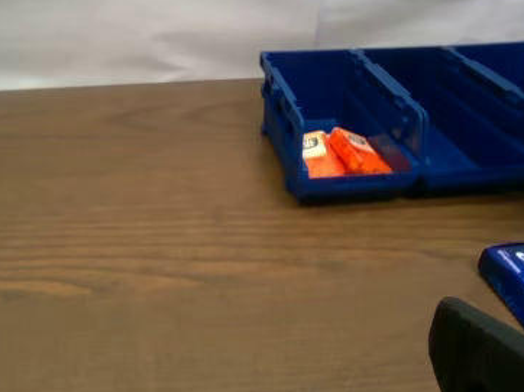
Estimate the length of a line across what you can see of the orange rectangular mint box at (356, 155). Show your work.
Actual size ≈ 4.8 cm
Edges: (334, 129), (372, 173)
Apparent size = √((372 - 334)² + (173 - 129)²) = 58 px
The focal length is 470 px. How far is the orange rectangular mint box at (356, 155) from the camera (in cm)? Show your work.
Depth = focal length × actual size / apparent size = 470 × 4.8 / 58 = 38.9 cm
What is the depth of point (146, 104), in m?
0.566
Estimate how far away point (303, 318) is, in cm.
29.8
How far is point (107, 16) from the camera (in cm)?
55.4
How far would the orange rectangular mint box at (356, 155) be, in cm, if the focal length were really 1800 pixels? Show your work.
Depth = focal length × actual size / apparent size = 1800 × 4.8 / 58 = 149.0 cm
